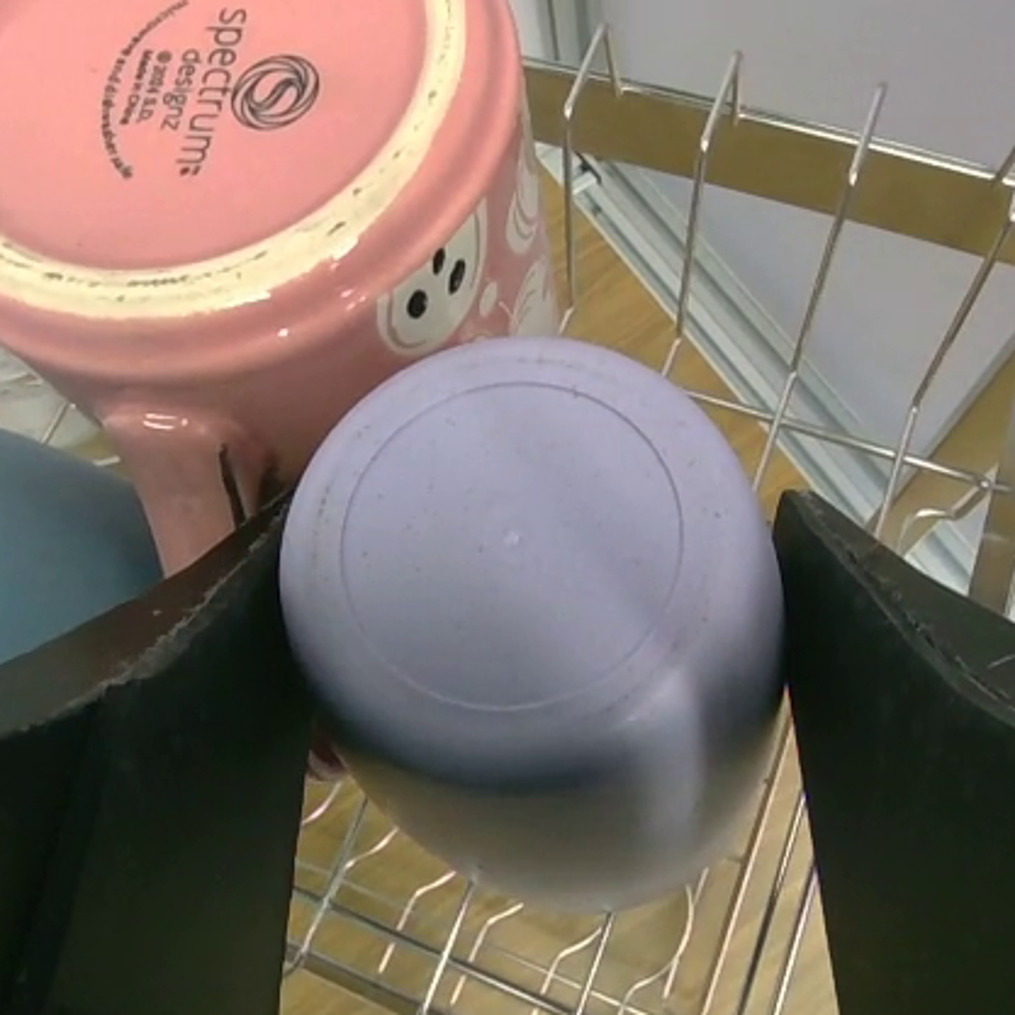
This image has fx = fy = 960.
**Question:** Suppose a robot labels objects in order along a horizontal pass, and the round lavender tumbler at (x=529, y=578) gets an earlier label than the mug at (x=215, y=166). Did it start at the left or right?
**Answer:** right

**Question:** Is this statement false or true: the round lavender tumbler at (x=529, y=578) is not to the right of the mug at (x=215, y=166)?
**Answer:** false

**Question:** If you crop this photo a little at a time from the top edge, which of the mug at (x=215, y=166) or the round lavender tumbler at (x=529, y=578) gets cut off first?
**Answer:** the mug

